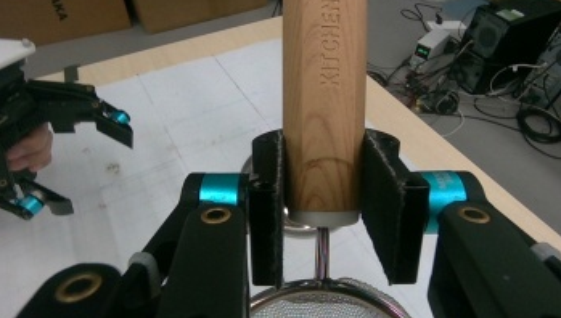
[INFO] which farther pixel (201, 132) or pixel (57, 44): Pixel (57, 44).
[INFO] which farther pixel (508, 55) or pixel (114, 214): Pixel (508, 55).
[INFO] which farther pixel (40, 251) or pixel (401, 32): Pixel (401, 32).
